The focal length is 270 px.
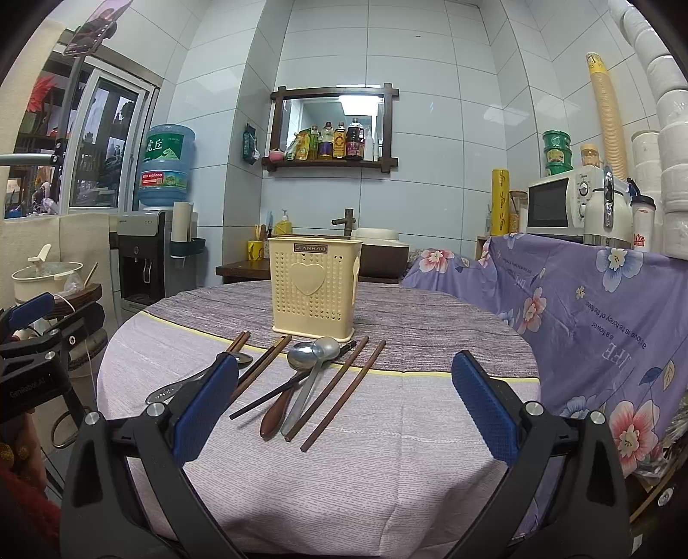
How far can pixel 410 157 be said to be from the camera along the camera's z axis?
4.469 ft

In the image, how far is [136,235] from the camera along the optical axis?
0.87 metres

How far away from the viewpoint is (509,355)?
0.34 m

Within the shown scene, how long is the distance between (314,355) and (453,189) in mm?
1372

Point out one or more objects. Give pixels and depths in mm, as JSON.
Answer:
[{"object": "holder", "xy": [314, 287], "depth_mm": 398}, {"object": "wooden spoon", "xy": [274, 415], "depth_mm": 209}, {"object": "tablecloth", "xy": [344, 473], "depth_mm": 154}]

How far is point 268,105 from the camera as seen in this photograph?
4.425ft

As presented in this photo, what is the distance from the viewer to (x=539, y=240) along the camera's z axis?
2.497 ft

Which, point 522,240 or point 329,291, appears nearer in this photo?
point 329,291

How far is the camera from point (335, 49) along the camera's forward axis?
127.3cm

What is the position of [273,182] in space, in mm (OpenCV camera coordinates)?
(-429, -570, 1469)

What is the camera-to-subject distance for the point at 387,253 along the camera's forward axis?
978 millimetres

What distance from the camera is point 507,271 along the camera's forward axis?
98.5 cm

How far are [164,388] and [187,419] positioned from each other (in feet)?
0.75

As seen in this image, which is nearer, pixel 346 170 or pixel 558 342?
pixel 558 342

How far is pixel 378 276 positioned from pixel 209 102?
1239mm

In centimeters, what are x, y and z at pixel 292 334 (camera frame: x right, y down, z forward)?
(-8.6, 9.4, 42.1)

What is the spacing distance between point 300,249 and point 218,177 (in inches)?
38.65

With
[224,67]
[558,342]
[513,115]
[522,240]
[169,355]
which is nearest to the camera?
[169,355]
